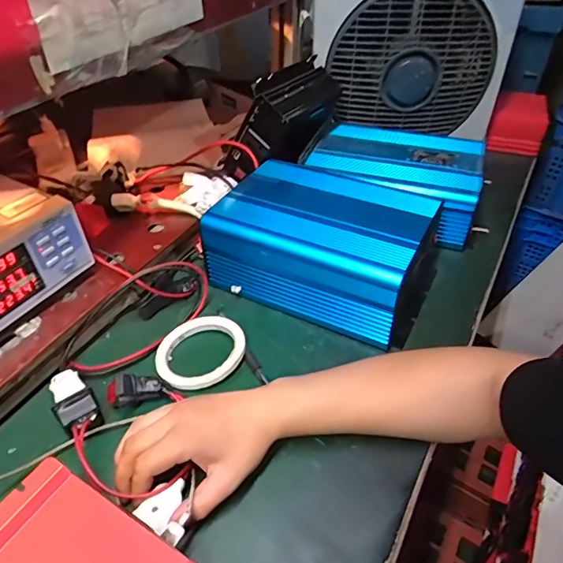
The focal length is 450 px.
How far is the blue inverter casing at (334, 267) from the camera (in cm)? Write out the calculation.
Endpoints: (208, 210), (431, 284)
Actual size ≈ 30.7 cm
Apparent size = √((431 - 208)² + (284 - 210)²) = 235 px
Depth = focal length × actual size / apparent size = 450 × 30.7 / 235 = 58.8 cm
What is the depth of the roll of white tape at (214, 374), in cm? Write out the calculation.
Endpoints: (155, 353), (245, 353)
Actual size ≈ 10.3 cm
Apparent size = 245 - 155 = 90 px
Depth = focal length × actual size / apparent size = 450 × 10.3 / 90 = 51.5 cm
